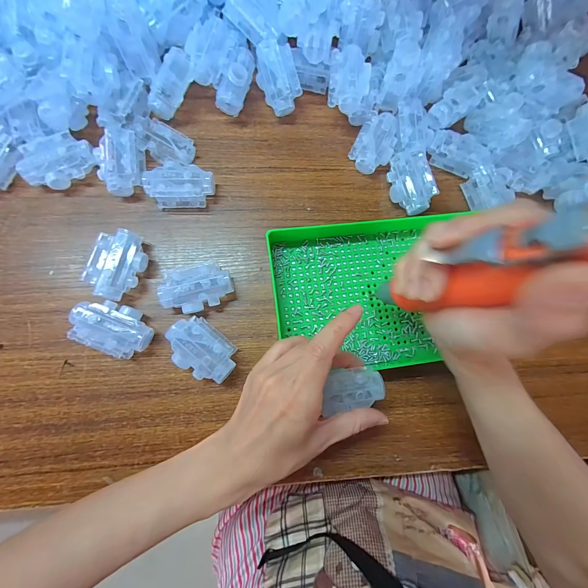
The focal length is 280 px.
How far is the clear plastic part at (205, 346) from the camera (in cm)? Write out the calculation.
Edges: (170, 326), (229, 375)
Actual size ≈ 7.4 cm
Size in pixels = √((229 - 170)² + (375 - 326)²) = 77 px
Depth = focal length × actual size / size in pixels = 280 × 7.4 / 77 = 26.9 cm
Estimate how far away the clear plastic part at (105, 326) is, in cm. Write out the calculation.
Edges: (70, 311), (150, 343)
Actual size ≈ 8.2 cm
Size in pixels = √((150 - 70)² + (343 - 311)²) = 86 px
Depth = focal length × actual size / size in pixels = 280 × 8.2 / 86 = 26.7 cm
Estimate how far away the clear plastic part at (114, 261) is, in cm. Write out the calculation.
Edges: (131, 232), (104, 298)
Actual size ≈ 7.2 cm
Size in pixels = √((131 - 104)² + (298 - 232)²) = 71 px
Depth = focal length × actual size / size in pixels = 280 × 7.2 / 71 = 28.4 cm
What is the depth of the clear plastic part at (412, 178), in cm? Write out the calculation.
Edges: (411, 150), (411, 215)
Actual size ≈ 7.6 cm
Size in pixels = 215 - 150 = 65 px
Depth = focal length × actual size / size in pixels = 280 × 7.6 / 65 = 32.7 cm
